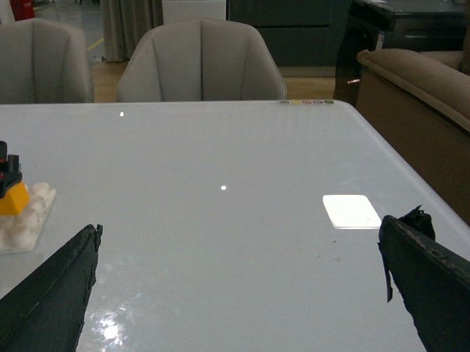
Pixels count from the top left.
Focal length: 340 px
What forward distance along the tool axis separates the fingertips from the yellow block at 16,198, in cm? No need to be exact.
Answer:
25 centimeters
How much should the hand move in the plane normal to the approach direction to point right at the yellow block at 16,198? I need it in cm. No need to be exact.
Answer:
left 23 centimeters; down 19 centimeters
